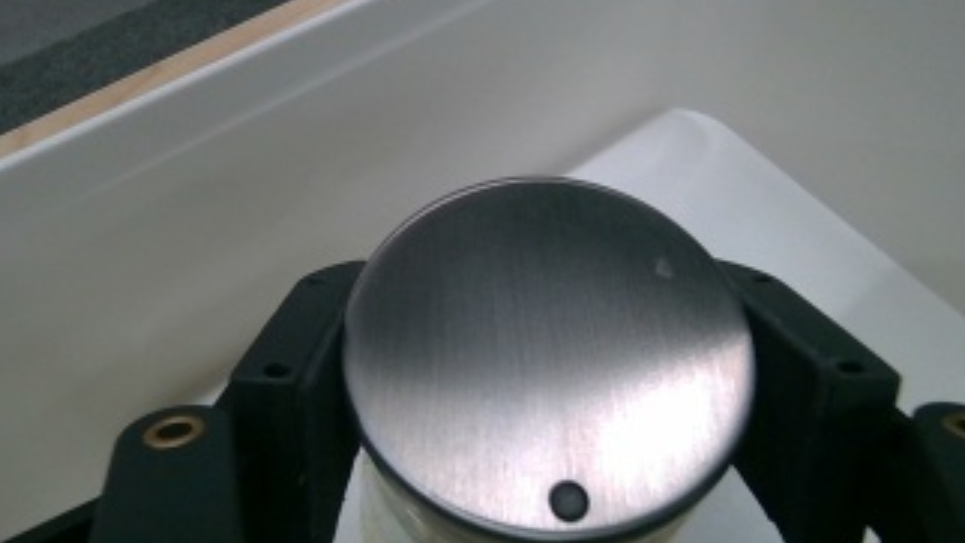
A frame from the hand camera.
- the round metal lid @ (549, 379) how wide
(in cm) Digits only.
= 4.8
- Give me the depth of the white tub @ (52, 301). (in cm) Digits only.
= 14.2
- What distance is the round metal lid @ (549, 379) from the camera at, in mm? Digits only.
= 74
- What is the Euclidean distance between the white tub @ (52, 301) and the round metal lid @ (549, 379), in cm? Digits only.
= 12.2
